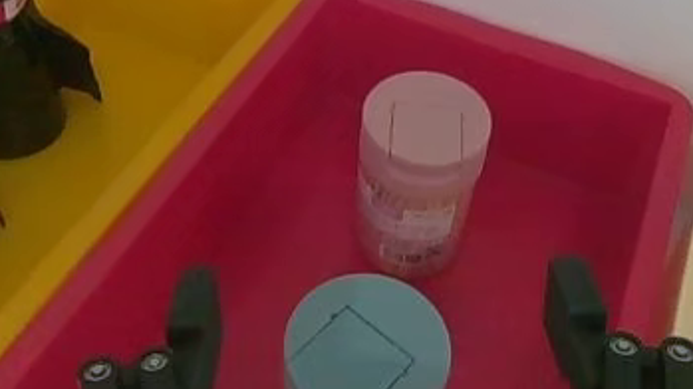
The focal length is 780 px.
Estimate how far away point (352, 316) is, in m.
0.237
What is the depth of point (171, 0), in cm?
41.0
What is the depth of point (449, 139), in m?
0.293
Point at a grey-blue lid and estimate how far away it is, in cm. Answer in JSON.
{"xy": [368, 342], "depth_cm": 23.1}
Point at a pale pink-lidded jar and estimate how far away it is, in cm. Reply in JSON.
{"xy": [423, 120], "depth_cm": 29.9}
